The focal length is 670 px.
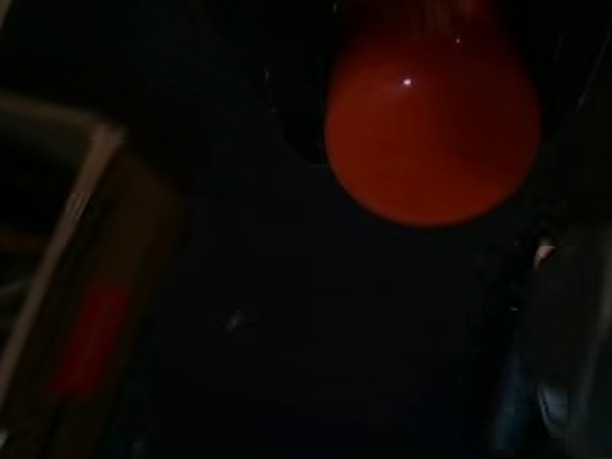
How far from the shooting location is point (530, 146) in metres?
0.072

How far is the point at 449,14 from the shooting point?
0.072 meters

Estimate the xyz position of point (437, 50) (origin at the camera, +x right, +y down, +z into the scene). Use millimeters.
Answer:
(14, -19, 68)

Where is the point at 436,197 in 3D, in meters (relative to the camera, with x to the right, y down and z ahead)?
(0.015, -0.004, 0.075)

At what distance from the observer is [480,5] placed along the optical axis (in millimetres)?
76

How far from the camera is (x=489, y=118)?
69 mm

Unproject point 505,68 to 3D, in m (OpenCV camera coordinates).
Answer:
(0.022, -0.017, 0.070)

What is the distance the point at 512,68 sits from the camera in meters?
0.071

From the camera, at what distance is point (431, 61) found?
0.223 feet

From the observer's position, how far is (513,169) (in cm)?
7.2

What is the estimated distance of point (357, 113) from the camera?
0.071 m

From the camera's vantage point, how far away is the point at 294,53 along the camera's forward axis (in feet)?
0.242

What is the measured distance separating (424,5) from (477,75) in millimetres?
11
